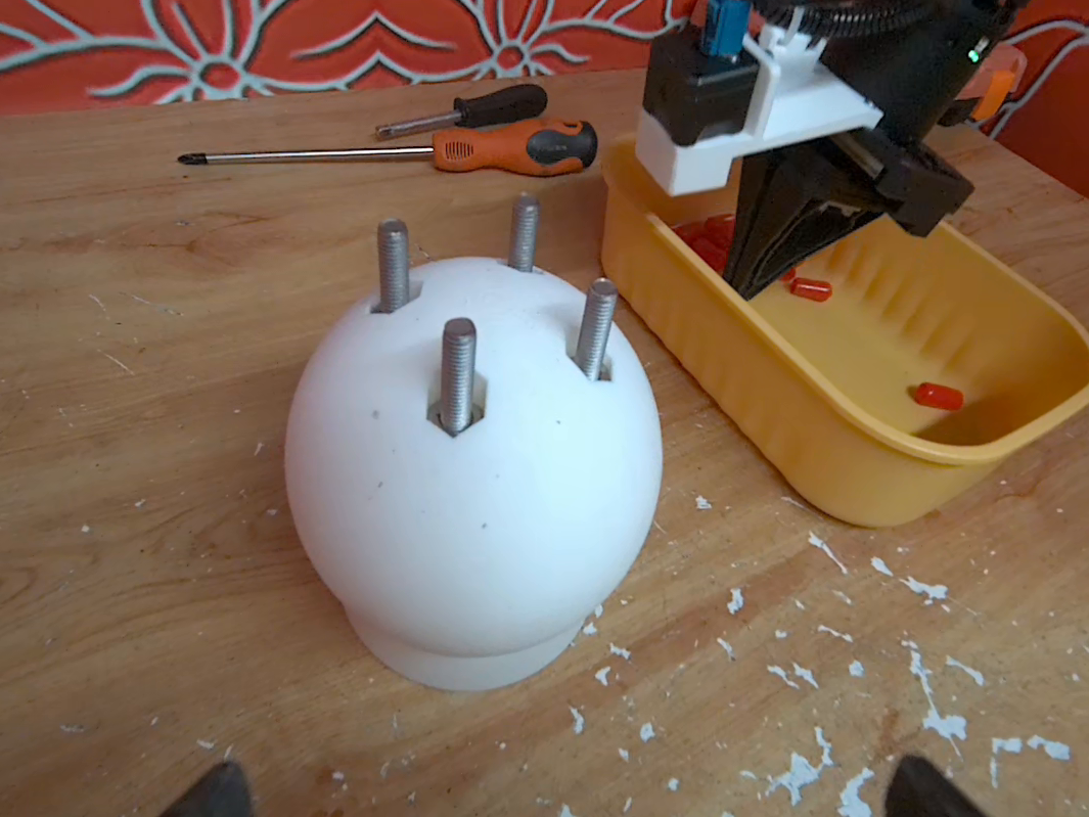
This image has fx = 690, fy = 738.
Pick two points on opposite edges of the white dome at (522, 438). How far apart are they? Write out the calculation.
Real size ~ 10.6 cm
Edges: (286, 482), (659, 414)
Apparent size = sqrt((659 - 286)**2 + (482 - 414)**2) = 379 px
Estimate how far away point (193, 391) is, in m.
0.302
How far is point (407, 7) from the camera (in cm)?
52.7
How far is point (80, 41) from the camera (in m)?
0.436
